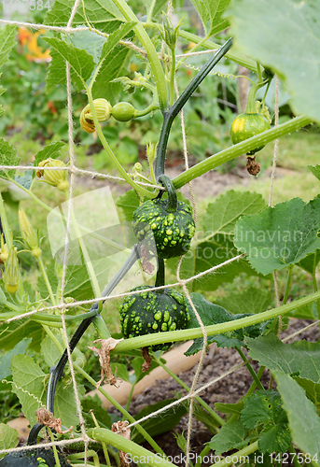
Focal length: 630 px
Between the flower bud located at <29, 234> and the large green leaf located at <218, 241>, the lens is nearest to the flower bud.
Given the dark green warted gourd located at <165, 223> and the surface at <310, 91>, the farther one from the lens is the dark green warted gourd located at <165, 223>.
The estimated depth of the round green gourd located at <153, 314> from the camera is 29 in.
